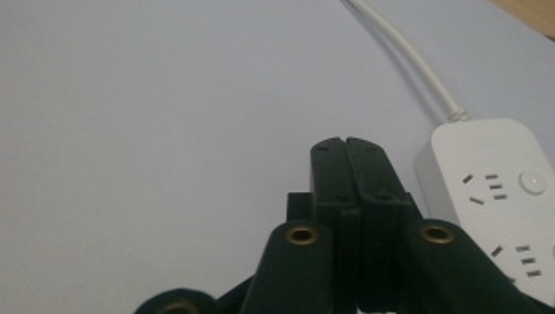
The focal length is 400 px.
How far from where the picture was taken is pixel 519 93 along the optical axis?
284 mm

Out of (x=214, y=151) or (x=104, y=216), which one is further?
(x=214, y=151)

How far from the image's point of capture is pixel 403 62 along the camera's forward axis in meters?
0.297

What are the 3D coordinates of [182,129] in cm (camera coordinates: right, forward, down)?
(-6.3, 26.8, -1.8)

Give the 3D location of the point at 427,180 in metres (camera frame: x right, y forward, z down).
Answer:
(0.091, 0.234, 0.014)

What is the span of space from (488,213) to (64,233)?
9.24 inches

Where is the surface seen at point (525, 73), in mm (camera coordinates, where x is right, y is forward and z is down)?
(193, 293, -65)

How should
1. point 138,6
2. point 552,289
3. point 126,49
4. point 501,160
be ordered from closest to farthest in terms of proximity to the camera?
point 552,289, point 501,160, point 126,49, point 138,6

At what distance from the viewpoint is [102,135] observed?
266mm

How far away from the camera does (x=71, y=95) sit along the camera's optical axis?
0.931 feet

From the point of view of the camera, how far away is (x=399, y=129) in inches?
10.48

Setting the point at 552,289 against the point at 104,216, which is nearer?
the point at 552,289

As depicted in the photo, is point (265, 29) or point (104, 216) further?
point (265, 29)

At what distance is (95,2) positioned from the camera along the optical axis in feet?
1.099

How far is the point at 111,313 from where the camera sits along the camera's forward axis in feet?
0.687

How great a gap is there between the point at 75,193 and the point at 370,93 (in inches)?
8.07

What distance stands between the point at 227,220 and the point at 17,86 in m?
0.186

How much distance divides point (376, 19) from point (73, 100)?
23.3 centimetres

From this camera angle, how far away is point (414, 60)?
0.914ft

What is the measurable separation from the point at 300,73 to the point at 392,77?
69 mm

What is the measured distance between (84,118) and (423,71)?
0.236m

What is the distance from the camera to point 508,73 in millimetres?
293

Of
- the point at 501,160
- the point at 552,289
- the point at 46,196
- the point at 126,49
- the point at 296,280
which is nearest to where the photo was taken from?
the point at 296,280
